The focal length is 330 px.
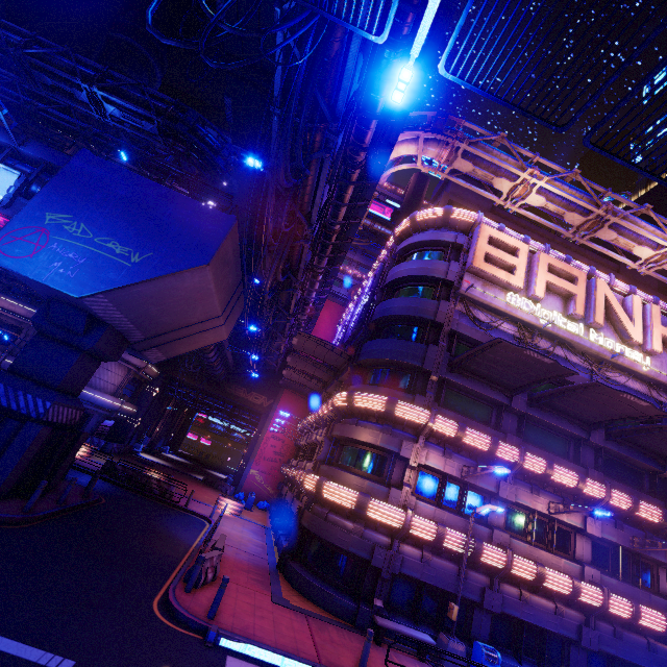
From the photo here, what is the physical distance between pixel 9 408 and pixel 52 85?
23.6 m

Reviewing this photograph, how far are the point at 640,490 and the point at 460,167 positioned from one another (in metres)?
21.6

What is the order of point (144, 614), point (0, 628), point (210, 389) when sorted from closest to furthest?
point (0, 628)
point (144, 614)
point (210, 389)

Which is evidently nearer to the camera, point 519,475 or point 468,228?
point 519,475

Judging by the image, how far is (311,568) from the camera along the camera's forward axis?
1562 centimetres

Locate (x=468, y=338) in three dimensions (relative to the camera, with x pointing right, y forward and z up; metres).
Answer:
(7.93, 19.59, -0.28)

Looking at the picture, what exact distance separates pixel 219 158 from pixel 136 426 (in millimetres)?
31294

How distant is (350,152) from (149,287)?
1053cm

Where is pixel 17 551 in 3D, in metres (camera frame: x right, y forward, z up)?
(-9.21, 9.71, -6.36)

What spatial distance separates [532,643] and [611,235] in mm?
22543

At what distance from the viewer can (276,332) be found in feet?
89.6

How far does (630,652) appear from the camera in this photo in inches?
609

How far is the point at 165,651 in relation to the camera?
26.2 ft

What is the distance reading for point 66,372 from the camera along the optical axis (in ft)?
47.4

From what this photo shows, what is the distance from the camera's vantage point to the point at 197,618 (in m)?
9.58

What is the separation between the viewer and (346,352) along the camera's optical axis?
2253 centimetres

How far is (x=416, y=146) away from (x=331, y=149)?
40.2 feet

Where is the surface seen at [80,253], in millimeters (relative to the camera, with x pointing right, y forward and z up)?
(-9940, 13117, 3136)

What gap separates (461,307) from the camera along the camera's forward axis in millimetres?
19688

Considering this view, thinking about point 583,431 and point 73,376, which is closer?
point 73,376

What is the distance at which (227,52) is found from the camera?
1438cm

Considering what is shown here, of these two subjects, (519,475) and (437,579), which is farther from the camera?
(519,475)

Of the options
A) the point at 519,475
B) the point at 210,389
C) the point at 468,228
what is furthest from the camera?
the point at 210,389
